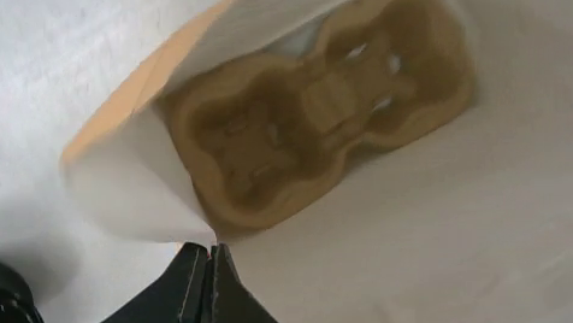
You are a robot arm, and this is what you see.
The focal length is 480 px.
Question: Is the cardboard carrier at pixel [385, 123]'s pixel column index in the image higher than the brown pulp cup carrier at pixel [267, 127]'s?
Answer: yes

Question: Would light from a torch held at the brown pulp cup carrier at pixel [267, 127] have to travel right or left across the picture to reach the cardboard carrier at pixel [385, 123]?
Answer: right

